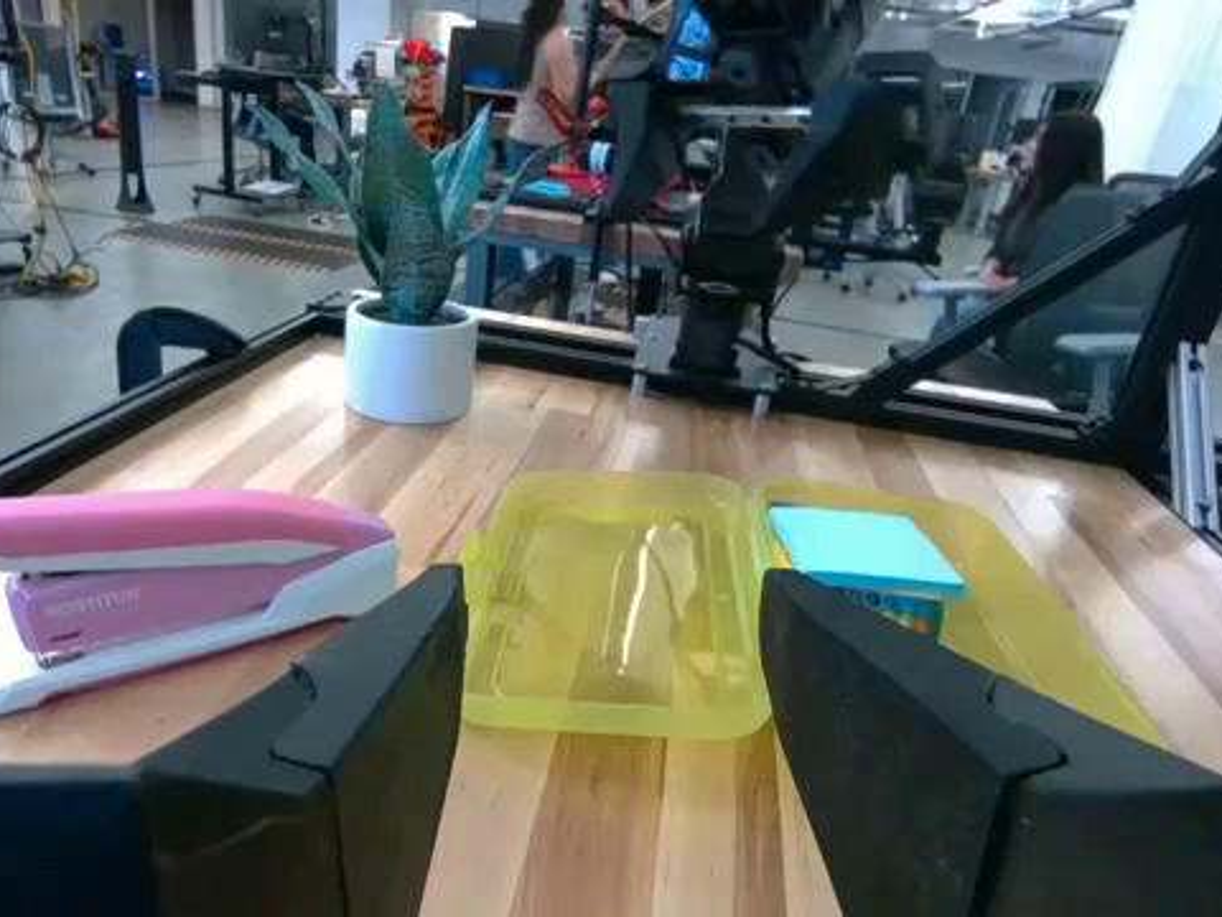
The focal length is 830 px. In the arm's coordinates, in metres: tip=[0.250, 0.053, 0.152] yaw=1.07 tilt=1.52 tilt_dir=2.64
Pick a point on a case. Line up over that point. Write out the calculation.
Case: at (609, 599)
Going straight down, the gripper lands: below the picture
Gap right in the picture: about 0.033 m
Gap up in the picture: about 0.268 m
Picture right, in the arm's axes = (cos(yaw), sin(yaw)) = (cos(1.07), sin(1.07)) = (0.480, 0.877)
Picture up, in the arm's axes = (-sin(yaw), cos(yaw)) = (-0.877, 0.480)
Move = gap right * picture right + gap up * picture up = 0.033 * (0.480, 0.877) + 0.268 * (-0.877, 0.480) = (-0.219, 0.158) m
Goal = tip + move = (0.250, 0.053) + (-0.219, 0.158) = (0.031, 0.211) m
Length of the move = sqrt((-0.219)^2 + 0.158^2) = 0.270 m
Lined up before the move (within 0.02 m)? 0.270 >= 0.02, so no
